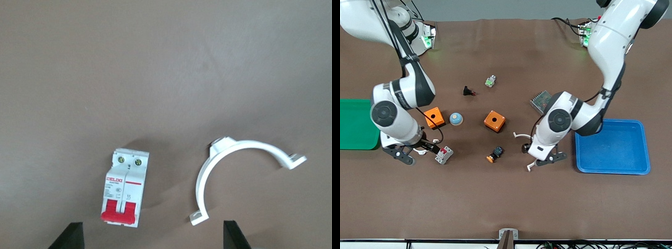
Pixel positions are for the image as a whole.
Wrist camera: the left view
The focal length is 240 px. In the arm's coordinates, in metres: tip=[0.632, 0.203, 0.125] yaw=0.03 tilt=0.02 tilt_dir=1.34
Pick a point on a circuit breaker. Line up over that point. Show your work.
Circuit breaker: at (123, 187)
Going straight down, the gripper lands at: (158, 177)
Gap right in the picture ≈ -0.032 m
Gap up in the picture ≈ 0.007 m (measured in the arm's xy plane; from this camera angle, the point appears below the landing spot)
Picture right, in the arm's axes = (cos(yaw), sin(yaw)) = (cos(0.03), sin(0.03)) = (1.000, 0.030)
Picture up, in the arm's axes = (-sin(yaw), cos(yaw)) = (-0.030, 1.000)
Move = gap right × picture right + gap up × picture up = -0.032 × (1.000, 0.030) + 0.007 × (-0.030, 1.000) = (-0.032, 0.006) m
Target = tip + move = (0.632, 0.203) + (-0.032, 0.006) = (0.600, 0.209) m
Length of the move = √((-0.032)² + 0.006²) = 0.033 m
Lined up already (within 0.02 m)? 0.033 ≥ 0.02, so no
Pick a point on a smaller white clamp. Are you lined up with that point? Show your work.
Smaller white clamp: at (218, 151)
Going straight down, the gripper lands at: (158, 177)
Gap right in the picture ≈ 0.071 m
Gap up in the picture ≈ 0.033 m
Picture right, in the arm's axes = (cos(yaw), sin(yaw)) = (cos(0.03), sin(0.03)) = (1.000, 0.030)
Picture up, in the arm's axes = (-sin(yaw), cos(yaw)) = (-0.030, 1.000)
Move = gap right × picture right + gap up × picture up = 0.071 × (1.000, 0.030) + 0.033 × (-0.030, 1.000) = (0.070, 0.035) m
Target = tip + move = (0.632, 0.203) + (0.070, 0.035) = (0.702, 0.238) m
Length of the move = √(0.070² + 0.035²) = 0.078 m
Lined up (within 0.02 m)? 0.078 ≥ 0.02, so no
